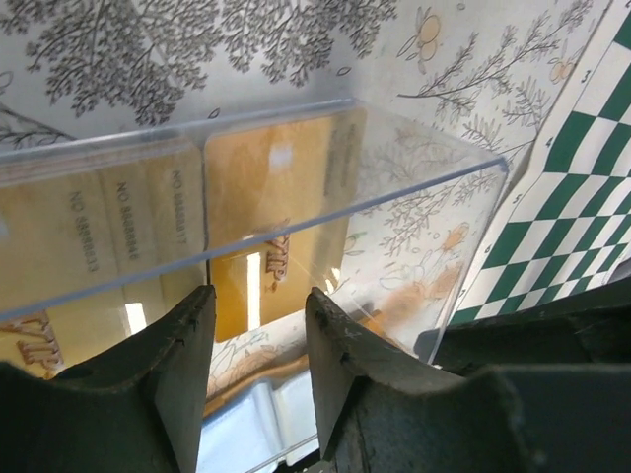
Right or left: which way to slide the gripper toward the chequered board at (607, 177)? Right.
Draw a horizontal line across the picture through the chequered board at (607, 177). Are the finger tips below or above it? Below.
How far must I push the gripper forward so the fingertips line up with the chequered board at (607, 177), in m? 0.162 meters.
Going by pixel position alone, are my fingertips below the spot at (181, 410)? No.
